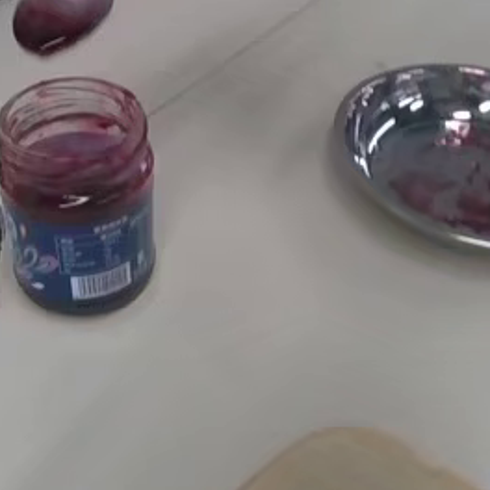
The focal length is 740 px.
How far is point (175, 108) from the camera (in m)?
0.409
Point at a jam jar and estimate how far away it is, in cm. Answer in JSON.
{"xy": [73, 136], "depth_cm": 26.3}
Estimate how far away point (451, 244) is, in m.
0.312
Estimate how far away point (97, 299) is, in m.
0.287
